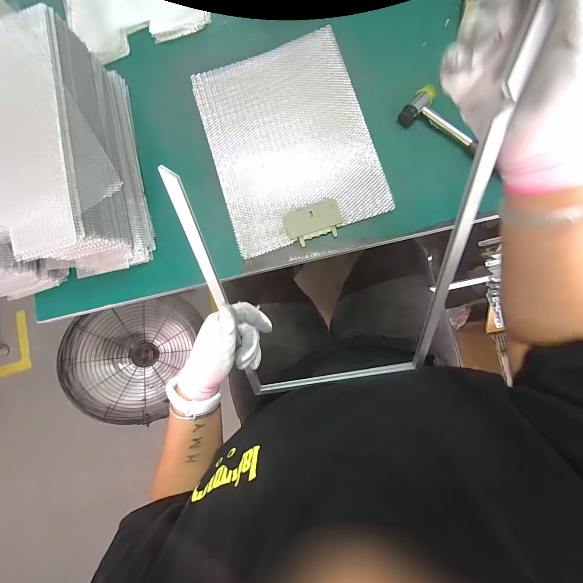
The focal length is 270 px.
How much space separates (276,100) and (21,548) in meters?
2.224

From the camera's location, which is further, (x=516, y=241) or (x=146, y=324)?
(x=146, y=324)

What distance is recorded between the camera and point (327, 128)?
17.30 inches

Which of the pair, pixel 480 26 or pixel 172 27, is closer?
pixel 480 26

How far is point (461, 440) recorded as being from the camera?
230 mm

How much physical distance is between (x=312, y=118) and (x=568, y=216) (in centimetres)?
36.8

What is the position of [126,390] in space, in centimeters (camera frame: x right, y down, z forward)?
(-52.7, 31.5, 86.8)

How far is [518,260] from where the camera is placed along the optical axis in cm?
26.7

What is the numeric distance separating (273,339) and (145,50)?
58.6 cm

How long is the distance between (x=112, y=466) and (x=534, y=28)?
222.7cm

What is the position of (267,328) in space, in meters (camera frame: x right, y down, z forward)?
(-0.031, 0.047, 0.347)

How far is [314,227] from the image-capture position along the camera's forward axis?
427 mm

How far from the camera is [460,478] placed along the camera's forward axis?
0.664ft

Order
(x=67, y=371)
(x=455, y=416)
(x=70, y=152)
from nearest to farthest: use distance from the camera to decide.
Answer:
(x=455, y=416) < (x=70, y=152) < (x=67, y=371)

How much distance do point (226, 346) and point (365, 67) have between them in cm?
48.1

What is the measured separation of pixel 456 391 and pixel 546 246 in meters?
0.159

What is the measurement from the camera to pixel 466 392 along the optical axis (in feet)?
0.899

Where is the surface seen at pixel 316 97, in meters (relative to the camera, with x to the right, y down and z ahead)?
(0.042, -0.319, 0.447)

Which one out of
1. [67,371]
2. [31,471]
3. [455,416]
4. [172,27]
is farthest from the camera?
[31,471]

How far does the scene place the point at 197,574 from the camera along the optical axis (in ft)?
0.630

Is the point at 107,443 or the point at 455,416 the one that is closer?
the point at 455,416

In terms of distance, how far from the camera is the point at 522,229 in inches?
9.85

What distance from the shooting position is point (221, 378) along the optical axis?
0.319 meters
